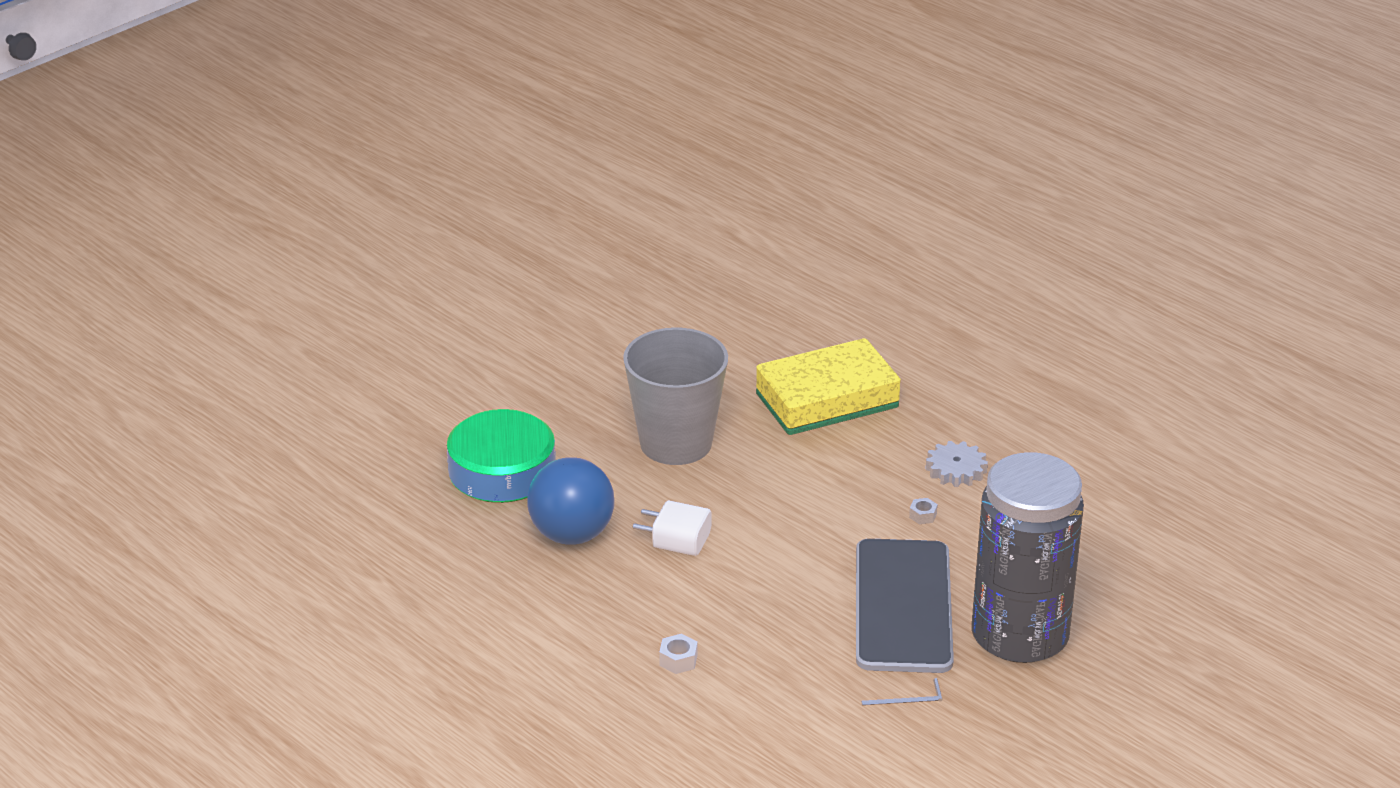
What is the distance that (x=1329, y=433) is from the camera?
2.196 meters

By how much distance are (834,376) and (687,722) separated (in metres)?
0.401

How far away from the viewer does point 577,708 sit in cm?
192.5

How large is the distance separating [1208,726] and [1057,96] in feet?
2.959

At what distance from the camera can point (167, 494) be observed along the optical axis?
2125mm

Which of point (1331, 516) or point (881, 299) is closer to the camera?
point (1331, 516)

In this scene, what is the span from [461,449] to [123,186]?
57.0cm

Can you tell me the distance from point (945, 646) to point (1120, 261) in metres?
0.564

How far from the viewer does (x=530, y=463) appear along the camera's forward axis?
210.4 cm

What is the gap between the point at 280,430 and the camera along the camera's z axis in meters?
2.194

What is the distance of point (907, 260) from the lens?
2404mm

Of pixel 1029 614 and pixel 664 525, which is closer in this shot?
pixel 1029 614

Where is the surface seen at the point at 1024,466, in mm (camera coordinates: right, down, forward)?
(230, 51, 1918)

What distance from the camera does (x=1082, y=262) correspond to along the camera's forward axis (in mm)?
2402

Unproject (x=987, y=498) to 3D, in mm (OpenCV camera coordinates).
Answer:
(204, 74, 1914)

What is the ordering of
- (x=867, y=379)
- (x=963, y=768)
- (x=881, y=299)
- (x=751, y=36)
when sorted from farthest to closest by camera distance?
(x=751, y=36) > (x=881, y=299) > (x=867, y=379) > (x=963, y=768)

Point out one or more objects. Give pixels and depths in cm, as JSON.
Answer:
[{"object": "jar", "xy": [1027, 557], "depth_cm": 190.2}, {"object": "charger", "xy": [679, 527], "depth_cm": 205.4}]

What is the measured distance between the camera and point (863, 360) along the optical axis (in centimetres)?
222.6
